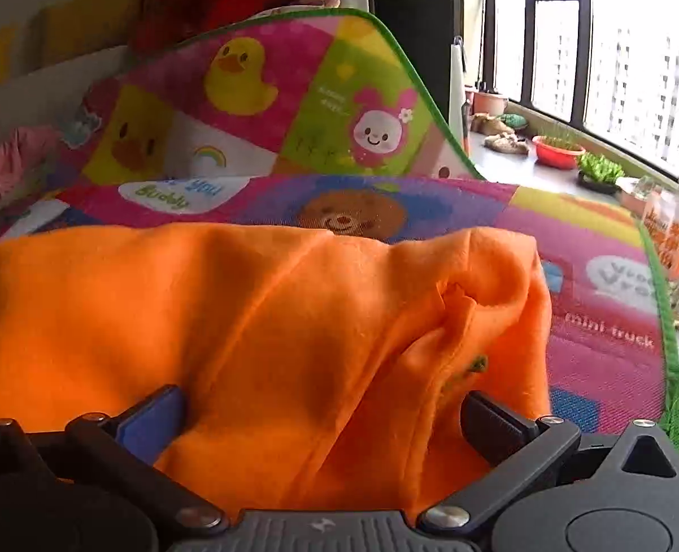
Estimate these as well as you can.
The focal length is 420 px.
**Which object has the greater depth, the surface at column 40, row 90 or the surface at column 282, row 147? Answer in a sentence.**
Looking at the surface at column 40, row 90 and the surface at column 282, row 147, the one further back is the surface at column 40, row 90.

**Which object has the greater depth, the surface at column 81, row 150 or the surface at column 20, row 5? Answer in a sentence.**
Looking at the surface at column 81, row 150 and the surface at column 20, row 5, the one further back is the surface at column 20, row 5.

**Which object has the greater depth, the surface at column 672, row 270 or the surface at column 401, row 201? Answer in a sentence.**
Looking at the surface at column 672, row 270 and the surface at column 401, row 201, the one further back is the surface at column 672, row 270.

